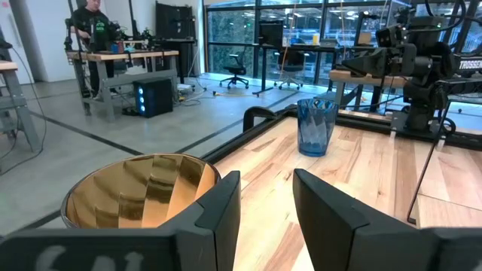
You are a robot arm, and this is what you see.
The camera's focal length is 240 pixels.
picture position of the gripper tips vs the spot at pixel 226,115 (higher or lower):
lower
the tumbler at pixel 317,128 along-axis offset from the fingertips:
15.3 inches
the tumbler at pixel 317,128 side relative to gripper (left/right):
right
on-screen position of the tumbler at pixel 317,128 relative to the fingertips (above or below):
above
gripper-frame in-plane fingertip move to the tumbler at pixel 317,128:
right by 5.6 inches; down by 4.0 inches
